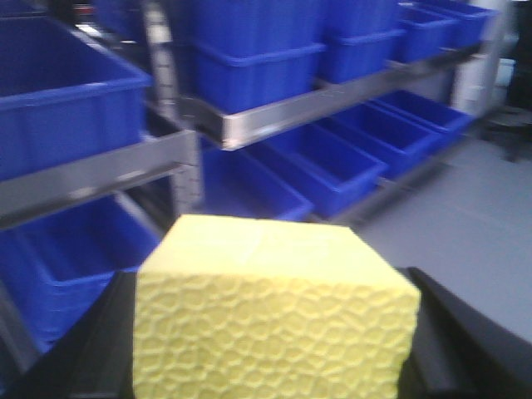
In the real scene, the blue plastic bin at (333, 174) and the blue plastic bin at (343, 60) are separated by 694 mm, point to point.
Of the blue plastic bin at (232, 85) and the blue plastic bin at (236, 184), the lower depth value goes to the blue plastic bin at (232, 85).
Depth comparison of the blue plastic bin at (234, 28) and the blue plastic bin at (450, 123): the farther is the blue plastic bin at (450, 123).
